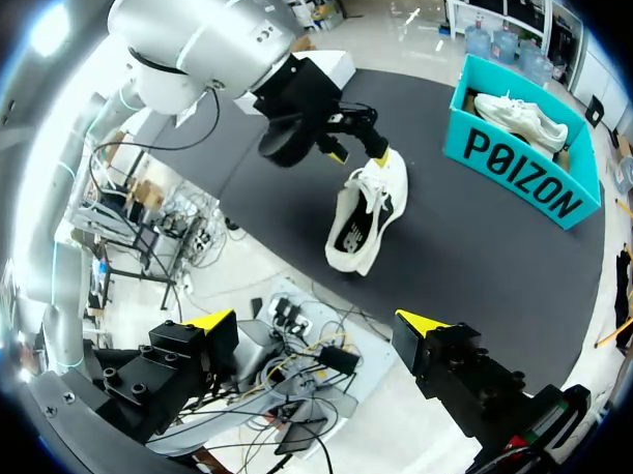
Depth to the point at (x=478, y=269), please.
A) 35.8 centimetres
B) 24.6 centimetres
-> A) 35.8 centimetres
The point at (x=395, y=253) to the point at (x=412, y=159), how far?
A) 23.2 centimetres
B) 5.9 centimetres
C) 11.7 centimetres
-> A) 23.2 centimetres
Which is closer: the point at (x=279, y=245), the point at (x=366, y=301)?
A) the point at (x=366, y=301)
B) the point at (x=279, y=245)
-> A) the point at (x=366, y=301)
